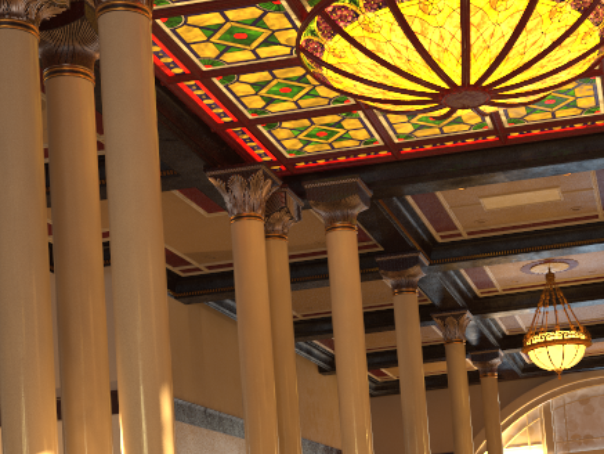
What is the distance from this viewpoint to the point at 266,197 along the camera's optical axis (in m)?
13.8

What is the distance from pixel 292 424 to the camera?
45.1ft

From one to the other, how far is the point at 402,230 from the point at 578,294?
5955mm

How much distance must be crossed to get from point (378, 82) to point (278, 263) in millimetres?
3614

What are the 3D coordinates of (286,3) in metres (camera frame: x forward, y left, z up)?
(10.81, 0.11, 1.84)

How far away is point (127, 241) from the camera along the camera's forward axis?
27.9ft

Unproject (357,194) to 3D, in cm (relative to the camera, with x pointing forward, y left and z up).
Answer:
(1410, -63, 37)

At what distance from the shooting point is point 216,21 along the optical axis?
1110cm

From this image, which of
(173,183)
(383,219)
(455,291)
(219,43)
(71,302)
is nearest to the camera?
(71,302)

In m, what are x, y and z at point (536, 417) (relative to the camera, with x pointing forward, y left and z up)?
(28.84, -5.70, -4.55)

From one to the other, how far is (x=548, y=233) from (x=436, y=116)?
5996 mm

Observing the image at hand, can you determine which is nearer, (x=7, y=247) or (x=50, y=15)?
(x=7, y=247)

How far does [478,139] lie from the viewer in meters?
14.0

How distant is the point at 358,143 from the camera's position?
45.9 ft

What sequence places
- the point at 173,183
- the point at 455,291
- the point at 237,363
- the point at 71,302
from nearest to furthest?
the point at 71,302
the point at 173,183
the point at 455,291
the point at 237,363

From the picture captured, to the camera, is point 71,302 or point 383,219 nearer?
point 71,302

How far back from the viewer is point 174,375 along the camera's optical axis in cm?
1866

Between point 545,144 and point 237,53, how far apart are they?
413 cm

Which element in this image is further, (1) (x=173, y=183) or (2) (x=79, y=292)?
(1) (x=173, y=183)

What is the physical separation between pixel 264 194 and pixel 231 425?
25.3 feet

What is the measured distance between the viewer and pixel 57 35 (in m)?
9.98

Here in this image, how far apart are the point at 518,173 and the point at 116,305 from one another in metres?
7.04

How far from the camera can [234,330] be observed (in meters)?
21.5
